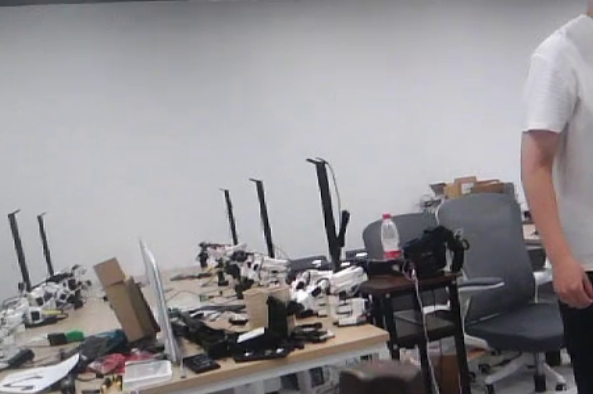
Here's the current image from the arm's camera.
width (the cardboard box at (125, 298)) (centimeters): 11
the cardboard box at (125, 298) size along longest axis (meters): 0.19
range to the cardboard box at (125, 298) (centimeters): 215
